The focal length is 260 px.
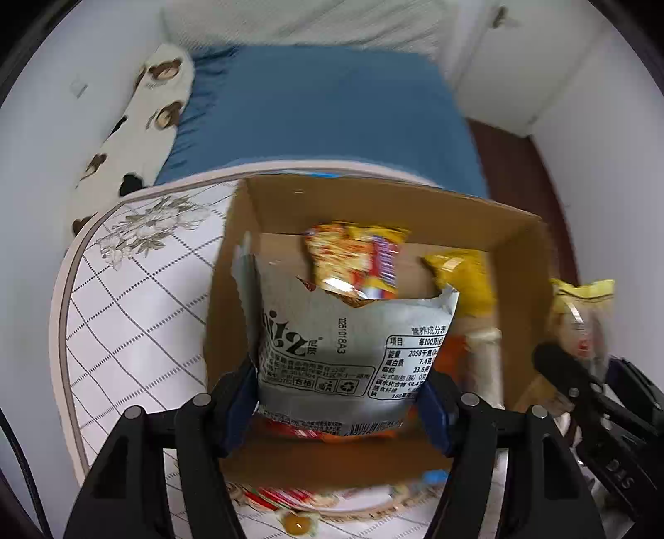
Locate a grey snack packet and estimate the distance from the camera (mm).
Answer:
(345, 344), 85 mm

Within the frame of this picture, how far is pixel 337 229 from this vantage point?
25.6cm

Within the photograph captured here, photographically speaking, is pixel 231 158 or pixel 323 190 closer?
pixel 323 190

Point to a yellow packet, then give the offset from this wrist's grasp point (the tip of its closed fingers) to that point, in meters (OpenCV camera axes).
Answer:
[461, 270], offset (0.146, -0.047, 0.136)

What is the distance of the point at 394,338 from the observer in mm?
85

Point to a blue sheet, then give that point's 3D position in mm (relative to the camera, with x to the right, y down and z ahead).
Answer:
(324, 108), at (-33, -626, 778)

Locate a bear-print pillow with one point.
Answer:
[137, 125]

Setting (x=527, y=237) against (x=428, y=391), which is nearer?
(x=428, y=391)

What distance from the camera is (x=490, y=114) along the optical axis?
1.280 meters

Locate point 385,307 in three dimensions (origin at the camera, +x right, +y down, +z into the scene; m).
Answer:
(0.018, 0.009, 0.086)

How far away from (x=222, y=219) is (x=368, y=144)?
63.9 cm

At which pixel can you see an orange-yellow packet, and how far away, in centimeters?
(357, 257), 24.7 centimeters

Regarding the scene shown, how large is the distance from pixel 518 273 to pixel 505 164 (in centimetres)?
162.8

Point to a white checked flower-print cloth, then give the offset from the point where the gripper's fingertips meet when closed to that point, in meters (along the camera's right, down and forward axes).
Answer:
(137, 299), offset (-0.222, -0.014, 0.098)

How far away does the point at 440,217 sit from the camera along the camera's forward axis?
9.59 inches

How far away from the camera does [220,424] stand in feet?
0.221

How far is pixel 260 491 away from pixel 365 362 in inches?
10.62

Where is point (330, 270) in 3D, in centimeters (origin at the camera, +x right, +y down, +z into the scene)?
(-0.3, -1.0, 23.9)

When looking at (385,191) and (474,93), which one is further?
(474,93)

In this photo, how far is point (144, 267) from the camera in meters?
0.239

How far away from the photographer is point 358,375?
8.8 cm

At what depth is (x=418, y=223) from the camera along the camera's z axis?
0.257 metres

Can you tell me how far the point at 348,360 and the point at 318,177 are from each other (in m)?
0.166
